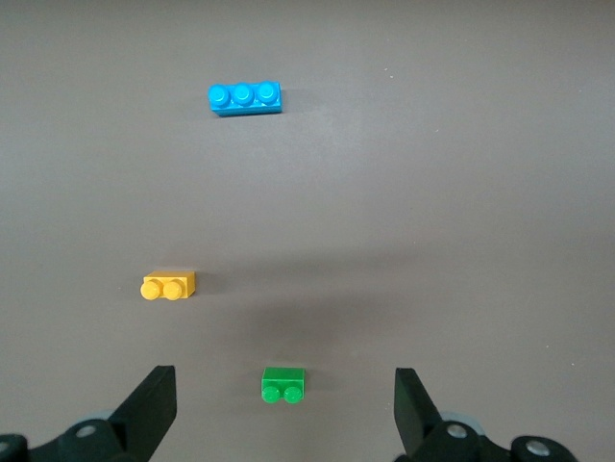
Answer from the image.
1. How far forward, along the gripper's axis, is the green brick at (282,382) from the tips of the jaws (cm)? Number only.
37.4
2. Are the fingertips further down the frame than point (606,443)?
no
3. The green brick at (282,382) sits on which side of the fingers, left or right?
left
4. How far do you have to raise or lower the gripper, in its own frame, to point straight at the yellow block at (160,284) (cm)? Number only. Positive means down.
3.9
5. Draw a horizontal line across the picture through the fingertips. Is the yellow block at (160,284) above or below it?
above
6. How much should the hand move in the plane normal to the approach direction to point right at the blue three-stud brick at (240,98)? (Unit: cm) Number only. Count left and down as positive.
(8.2, -21.2)
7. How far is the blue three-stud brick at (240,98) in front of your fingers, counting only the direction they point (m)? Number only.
0.343
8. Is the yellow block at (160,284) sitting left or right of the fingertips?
left
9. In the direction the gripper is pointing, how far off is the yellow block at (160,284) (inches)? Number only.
14.2
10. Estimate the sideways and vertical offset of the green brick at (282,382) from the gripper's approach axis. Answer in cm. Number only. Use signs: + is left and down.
(3.1, 19.0)
